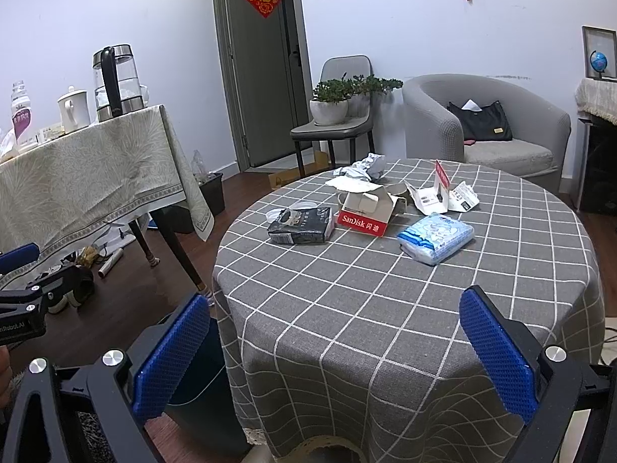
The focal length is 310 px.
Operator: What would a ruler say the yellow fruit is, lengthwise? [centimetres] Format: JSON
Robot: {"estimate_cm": null}
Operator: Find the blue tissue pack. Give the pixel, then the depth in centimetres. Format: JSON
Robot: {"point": [436, 237], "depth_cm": 30.6}
